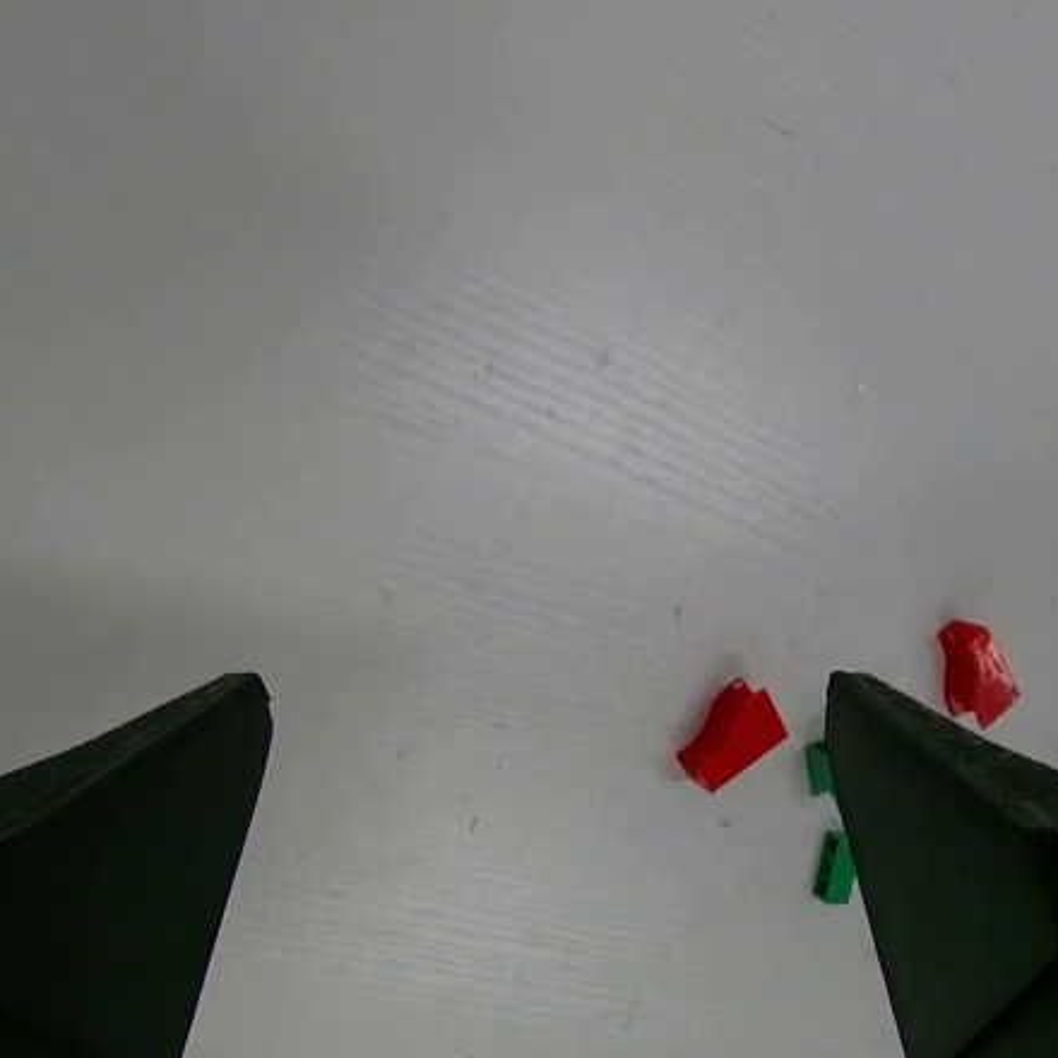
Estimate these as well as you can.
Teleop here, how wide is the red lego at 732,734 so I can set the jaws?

0.022 meters

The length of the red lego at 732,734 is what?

0.036 meters

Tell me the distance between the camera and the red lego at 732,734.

0.288 meters

